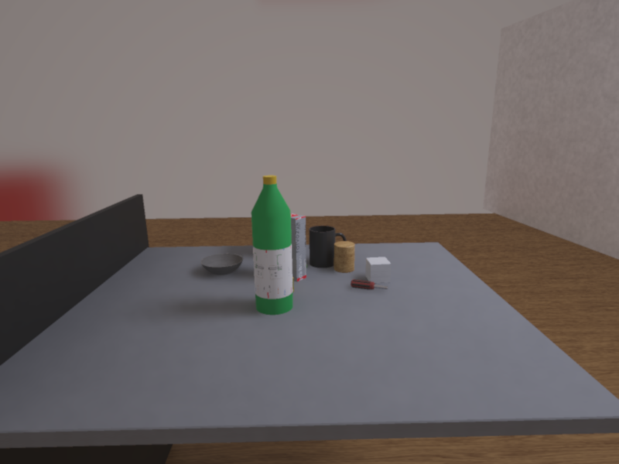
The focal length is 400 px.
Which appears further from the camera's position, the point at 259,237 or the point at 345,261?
the point at 345,261

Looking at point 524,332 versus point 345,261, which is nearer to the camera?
point 524,332

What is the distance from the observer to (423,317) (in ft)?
2.933

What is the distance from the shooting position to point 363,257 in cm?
130.1

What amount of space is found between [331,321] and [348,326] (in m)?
0.043

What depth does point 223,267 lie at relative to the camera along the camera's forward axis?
3.689 ft

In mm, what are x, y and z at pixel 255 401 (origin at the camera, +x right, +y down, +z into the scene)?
(-84, 267, 629)

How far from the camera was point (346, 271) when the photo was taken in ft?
3.815

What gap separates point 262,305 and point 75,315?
0.433 metres

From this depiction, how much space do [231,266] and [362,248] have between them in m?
0.479

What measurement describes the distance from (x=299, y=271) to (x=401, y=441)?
1.033 m

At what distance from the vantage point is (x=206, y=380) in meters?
0.684

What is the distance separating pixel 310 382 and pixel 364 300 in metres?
0.347

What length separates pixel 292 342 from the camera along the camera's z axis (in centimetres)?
79.6

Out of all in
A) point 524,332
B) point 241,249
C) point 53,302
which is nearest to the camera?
point 524,332

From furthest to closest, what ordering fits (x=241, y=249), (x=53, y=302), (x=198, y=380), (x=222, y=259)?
(x=241, y=249) > (x=222, y=259) > (x=53, y=302) > (x=198, y=380)

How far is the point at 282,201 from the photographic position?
0.877 meters

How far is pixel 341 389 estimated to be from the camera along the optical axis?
2.151 ft

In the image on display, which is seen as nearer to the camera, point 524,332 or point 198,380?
point 198,380

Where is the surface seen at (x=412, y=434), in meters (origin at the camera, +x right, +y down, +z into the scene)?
(0.152, 0.297, 0.588)

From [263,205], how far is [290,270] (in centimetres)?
16.5

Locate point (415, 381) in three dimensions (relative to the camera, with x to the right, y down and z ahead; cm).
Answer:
(17.7, 25.1, 67.3)

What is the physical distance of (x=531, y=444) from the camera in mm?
1644
